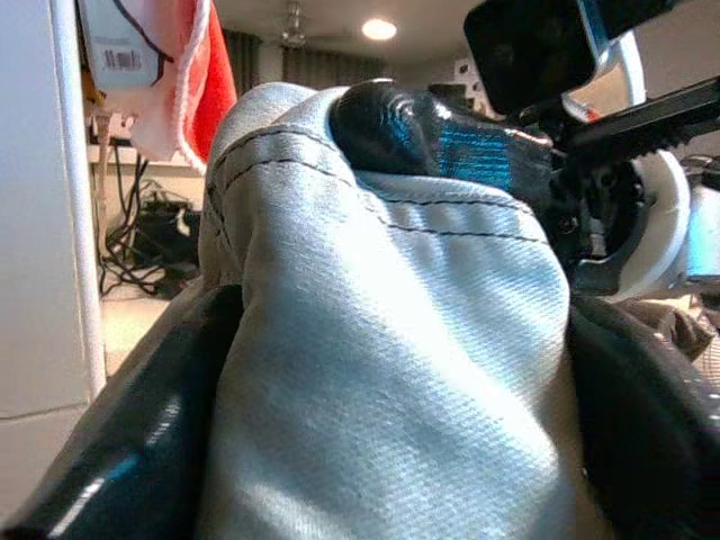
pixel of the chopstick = Not in view.
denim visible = True.
